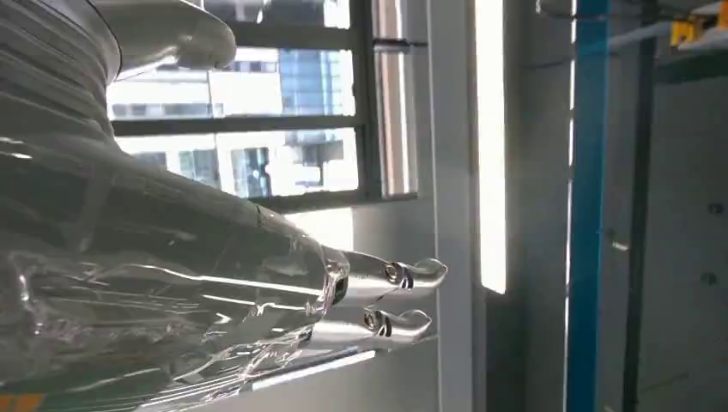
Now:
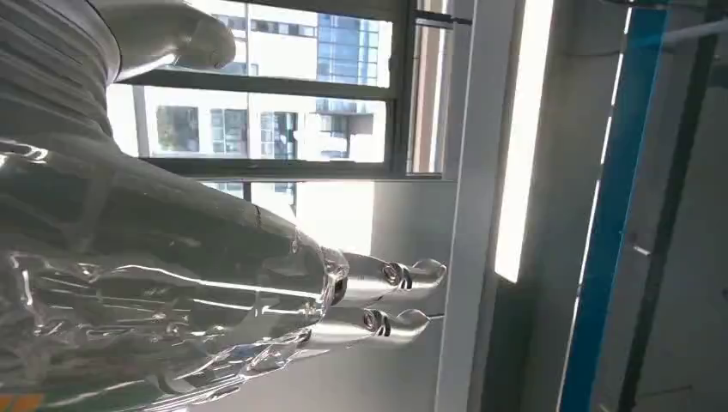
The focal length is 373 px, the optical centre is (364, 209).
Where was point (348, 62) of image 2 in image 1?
[313, 93]
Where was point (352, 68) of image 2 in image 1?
[317, 98]
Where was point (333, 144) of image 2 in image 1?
[306, 174]
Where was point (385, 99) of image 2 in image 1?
[353, 126]
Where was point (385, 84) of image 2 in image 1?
[351, 111]
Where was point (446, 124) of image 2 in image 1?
[416, 142]
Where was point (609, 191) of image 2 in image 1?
[582, 191]
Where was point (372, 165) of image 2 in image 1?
[347, 192]
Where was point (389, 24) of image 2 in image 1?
[348, 52]
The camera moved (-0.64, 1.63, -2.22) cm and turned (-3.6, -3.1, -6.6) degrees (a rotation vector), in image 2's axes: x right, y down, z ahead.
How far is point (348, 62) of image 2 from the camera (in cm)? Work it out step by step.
Match in image 1: (313, 93)
Lens distortion: small
Corrected for the turn = (313, 93) rotated by (3.6, 3.1, 6.6) degrees = (348, 63)
Parallax in y = 63 - 62 = 1 px, too small to triangulate
Estimated depth ≈ 280.2 cm
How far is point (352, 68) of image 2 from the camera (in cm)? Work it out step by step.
Match in image 1: (317, 98)
Lens distortion: small
Corrected for the turn = (317, 98) rotated by (3.6, 3.1, 6.6) degrees = (351, 69)
Parallax in x = 351 - 352 = -1 px, too small to triangulate
Estimated depth ≈ 281.7 cm
